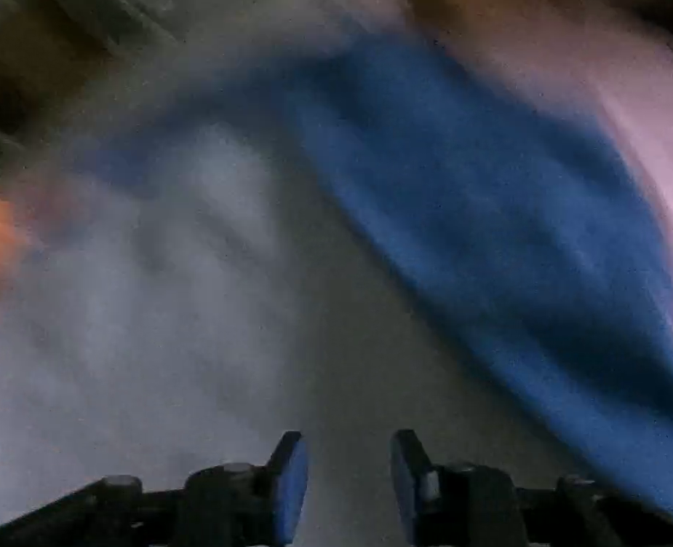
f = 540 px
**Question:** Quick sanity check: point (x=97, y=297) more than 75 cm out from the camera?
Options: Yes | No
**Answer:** No

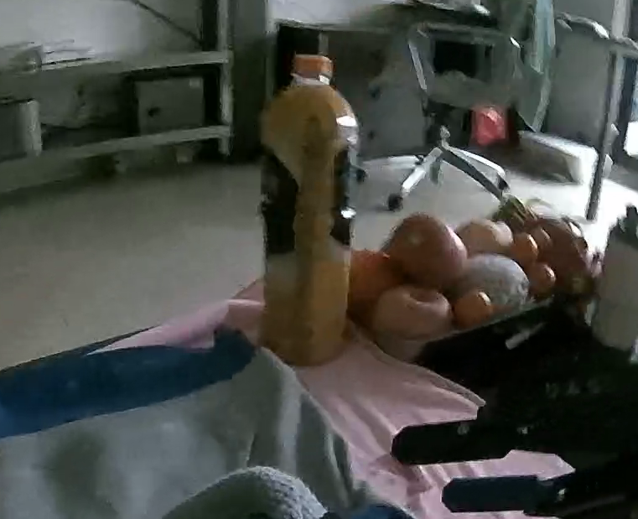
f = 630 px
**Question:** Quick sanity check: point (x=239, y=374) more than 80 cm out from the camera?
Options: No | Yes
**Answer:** No

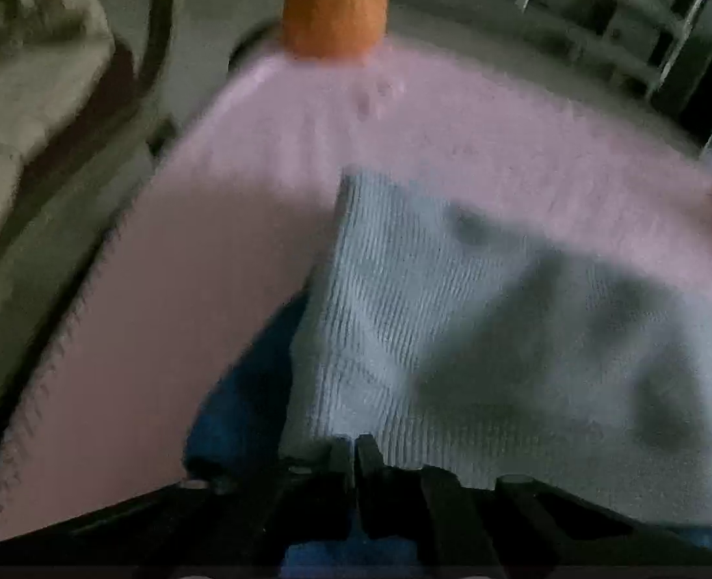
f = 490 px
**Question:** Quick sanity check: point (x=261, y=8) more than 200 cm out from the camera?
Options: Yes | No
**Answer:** No

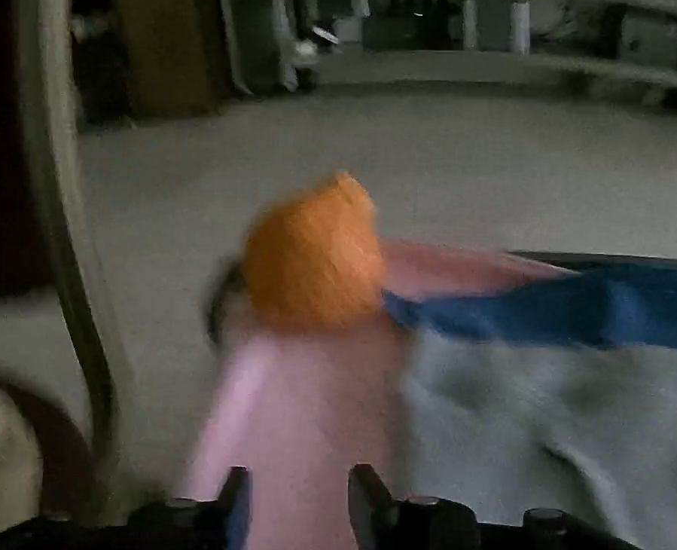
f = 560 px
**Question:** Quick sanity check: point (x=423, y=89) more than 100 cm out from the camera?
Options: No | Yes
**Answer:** Yes

